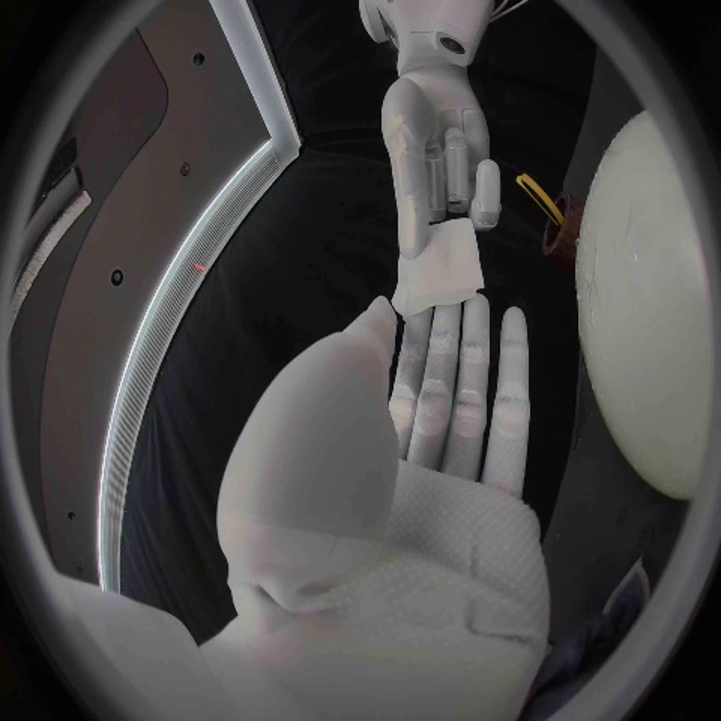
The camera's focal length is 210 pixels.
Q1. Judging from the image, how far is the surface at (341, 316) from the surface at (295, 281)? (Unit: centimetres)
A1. 25.3

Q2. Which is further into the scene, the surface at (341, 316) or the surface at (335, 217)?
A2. surface at (335, 217)

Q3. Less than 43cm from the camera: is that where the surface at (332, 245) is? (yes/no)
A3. No.

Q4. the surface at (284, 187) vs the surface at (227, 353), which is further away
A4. surface at (284, 187)

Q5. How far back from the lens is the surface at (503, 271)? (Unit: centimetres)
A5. 54.3

